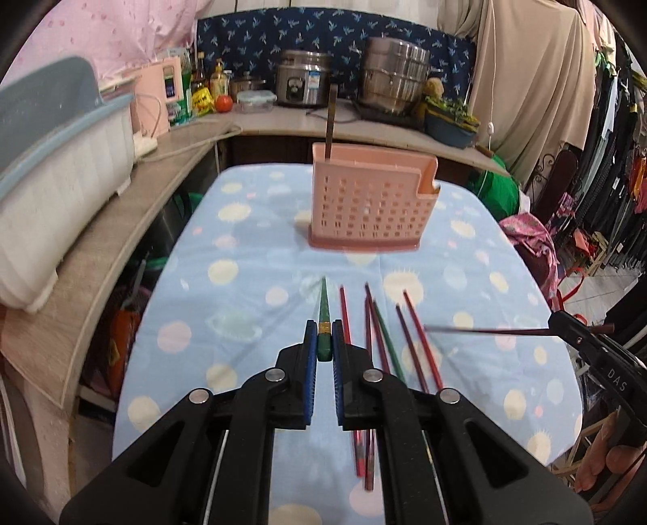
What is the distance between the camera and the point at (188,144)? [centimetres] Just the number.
50.3
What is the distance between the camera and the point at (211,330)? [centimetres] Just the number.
27.2
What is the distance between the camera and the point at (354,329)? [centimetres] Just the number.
29.4
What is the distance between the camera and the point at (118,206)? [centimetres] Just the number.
31.6
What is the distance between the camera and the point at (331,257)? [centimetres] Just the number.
37.1
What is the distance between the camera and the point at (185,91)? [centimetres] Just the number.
60.3
